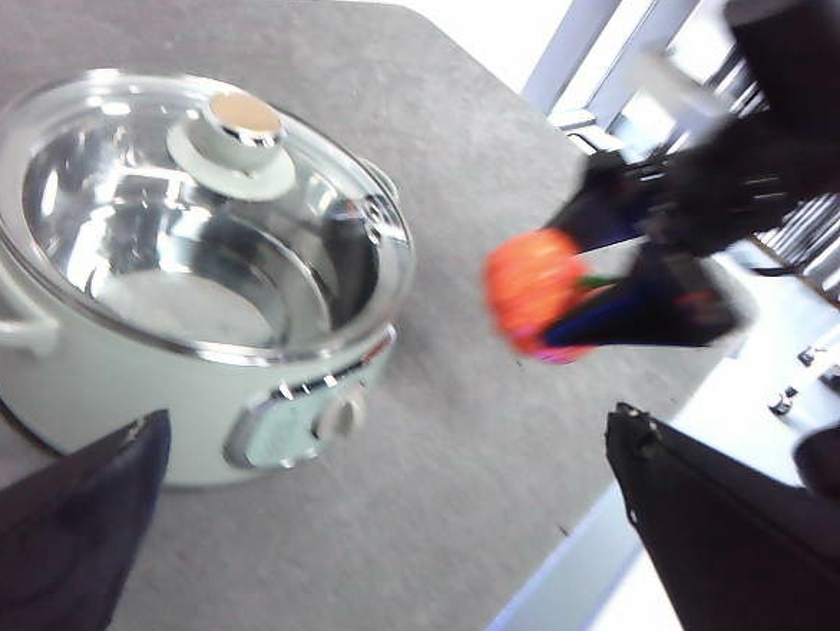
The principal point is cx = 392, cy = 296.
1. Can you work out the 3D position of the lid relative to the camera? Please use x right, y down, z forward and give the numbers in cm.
(-15.4, -6.4, 46.0)
